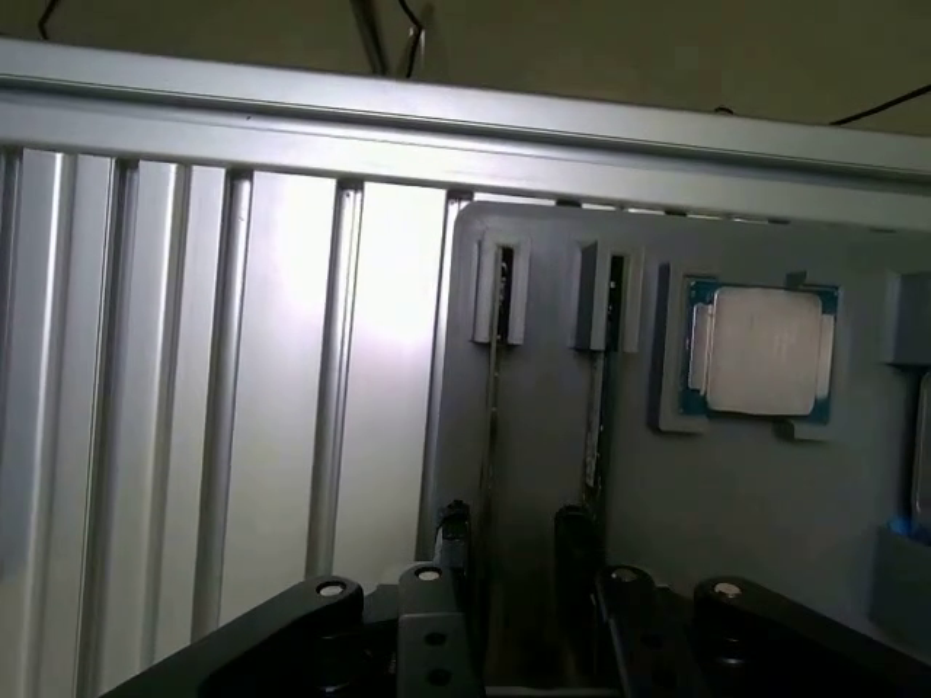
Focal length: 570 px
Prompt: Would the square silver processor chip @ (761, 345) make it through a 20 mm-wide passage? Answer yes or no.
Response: no

